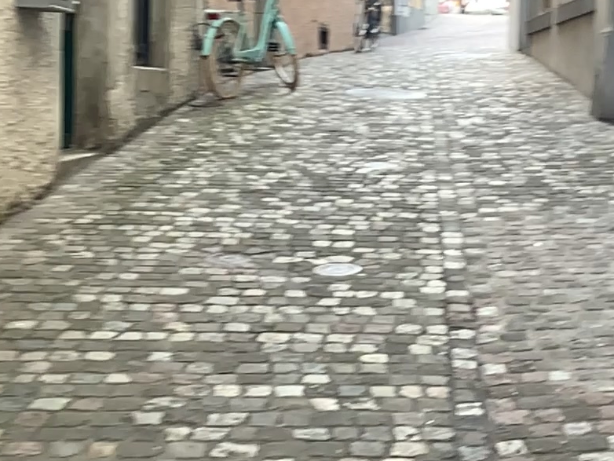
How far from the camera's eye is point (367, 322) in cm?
445

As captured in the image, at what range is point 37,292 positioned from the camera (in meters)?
4.80

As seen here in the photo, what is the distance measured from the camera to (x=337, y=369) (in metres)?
3.99

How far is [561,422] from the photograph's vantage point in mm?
3518

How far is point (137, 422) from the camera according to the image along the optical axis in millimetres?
3586

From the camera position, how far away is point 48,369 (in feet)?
13.1
